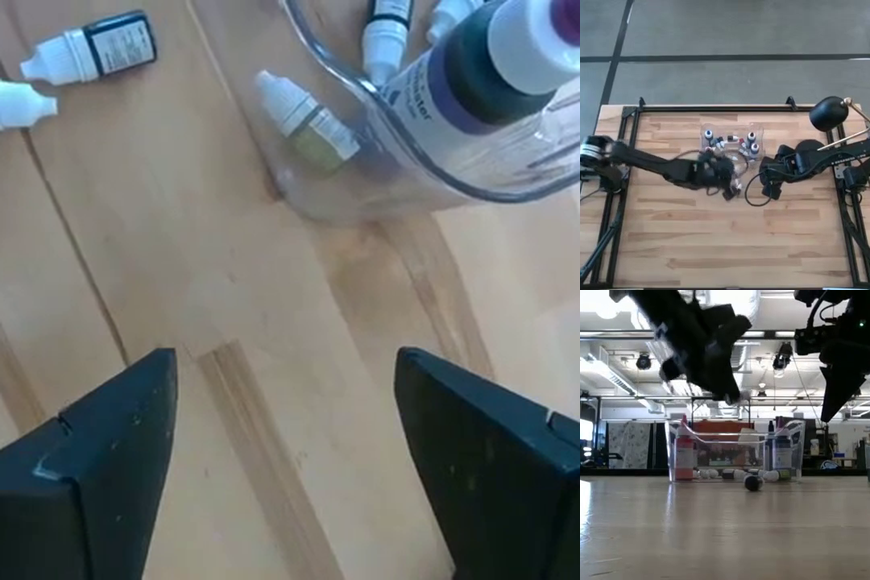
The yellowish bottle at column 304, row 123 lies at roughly 8 in from the camera.
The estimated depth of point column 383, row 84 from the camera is 9 in.
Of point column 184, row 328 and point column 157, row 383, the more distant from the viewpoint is point column 184, row 328.
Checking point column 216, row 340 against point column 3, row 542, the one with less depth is point column 3, row 542.
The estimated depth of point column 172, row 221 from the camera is 8 in.
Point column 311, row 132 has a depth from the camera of 8 in.
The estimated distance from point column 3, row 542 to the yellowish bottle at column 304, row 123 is 7 in.
